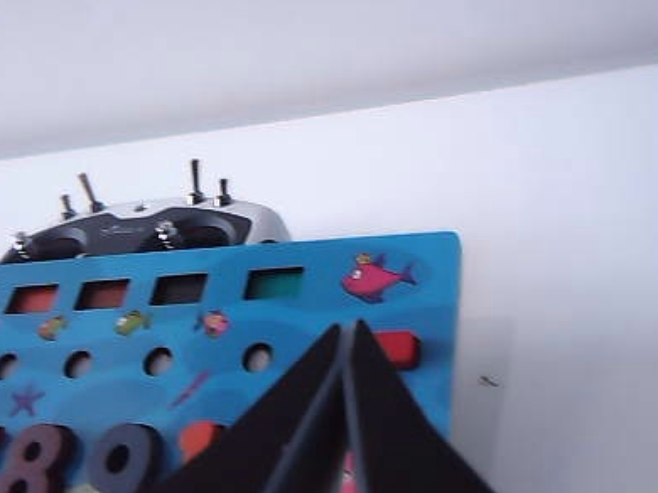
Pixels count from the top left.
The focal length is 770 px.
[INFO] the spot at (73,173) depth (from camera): 64.5 cm
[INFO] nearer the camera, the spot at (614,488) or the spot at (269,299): the spot at (614,488)
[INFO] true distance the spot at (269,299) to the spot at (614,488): 15.4 cm
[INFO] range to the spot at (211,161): 60.2 cm
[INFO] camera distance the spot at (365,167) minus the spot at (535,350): 18.0 cm
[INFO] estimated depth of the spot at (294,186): 53.4 cm
